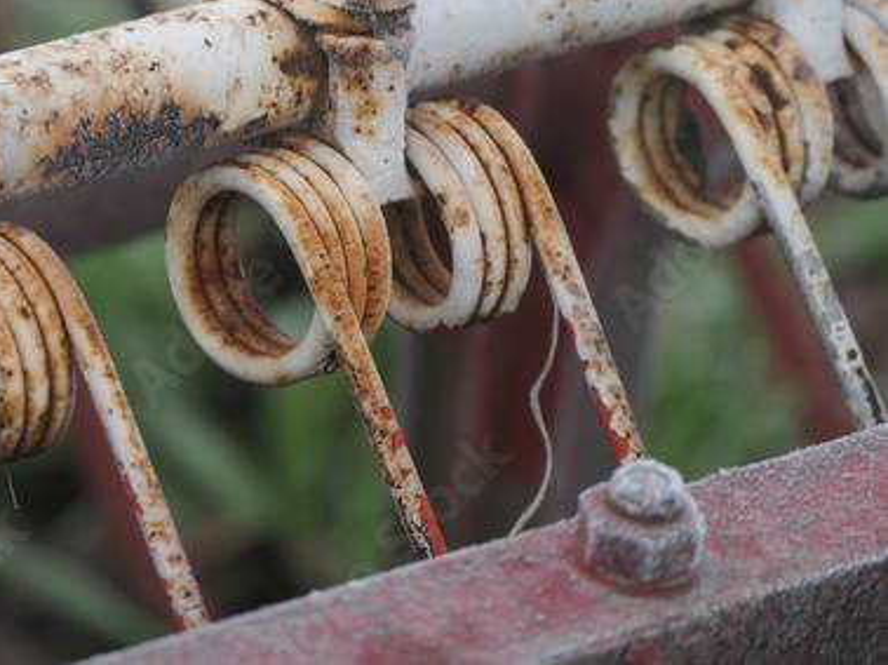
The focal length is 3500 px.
Depth estimate for the point at x=250, y=43, please.
roughly 1058 mm
Depth estimate for the hexagonal nut at x=642, y=534, please.
roughly 937 mm
Depth estimate for the thin white thread at x=543, y=431, please.
roughly 1080 mm
Depth estimate for the metal clamp at x=351, y=43, please.
roughly 1056 mm
Depth estimate for the point at x=172, y=88, please.
roughly 1041 mm
